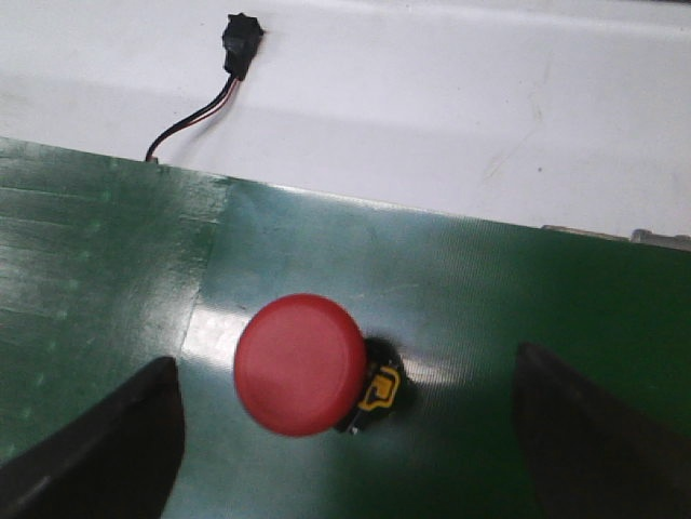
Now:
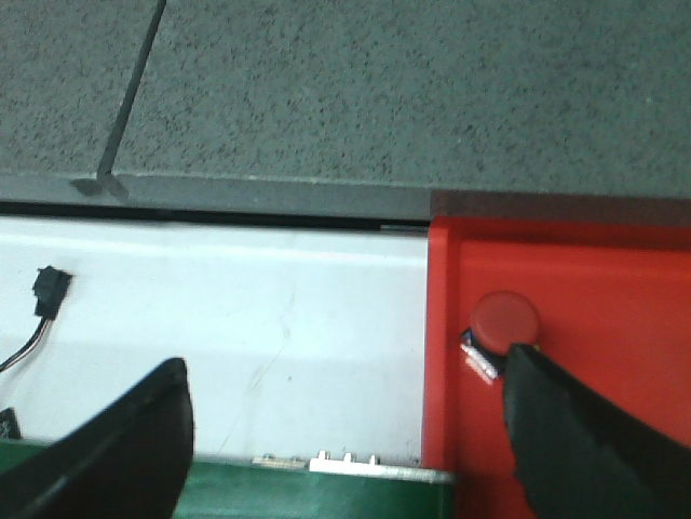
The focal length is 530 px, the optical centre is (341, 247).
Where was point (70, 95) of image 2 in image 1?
out of view
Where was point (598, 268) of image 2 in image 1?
out of view
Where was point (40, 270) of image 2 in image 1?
[231, 17]
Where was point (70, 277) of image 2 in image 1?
[263, 33]
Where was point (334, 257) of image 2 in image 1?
[607, 27]
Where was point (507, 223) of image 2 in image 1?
out of view
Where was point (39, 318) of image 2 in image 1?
[227, 75]
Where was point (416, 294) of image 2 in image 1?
out of view
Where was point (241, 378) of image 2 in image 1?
[474, 164]
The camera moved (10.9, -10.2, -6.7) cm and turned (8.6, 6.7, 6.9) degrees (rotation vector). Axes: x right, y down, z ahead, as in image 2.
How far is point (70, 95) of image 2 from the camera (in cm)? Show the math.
Match in image 1: out of view, so can't triangulate
Depth by eye ≈ 38.0 cm
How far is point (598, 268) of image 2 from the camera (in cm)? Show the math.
Match in image 1: out of view, so can't triangulate
Depth by eye ≈ 37.9 cm
